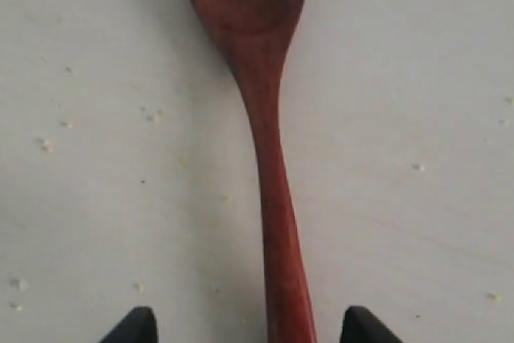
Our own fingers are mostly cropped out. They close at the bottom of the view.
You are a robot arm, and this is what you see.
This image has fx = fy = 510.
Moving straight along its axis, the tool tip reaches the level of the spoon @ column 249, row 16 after 7.0 cm.
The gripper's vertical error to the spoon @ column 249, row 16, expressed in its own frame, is 7.1 cm up.
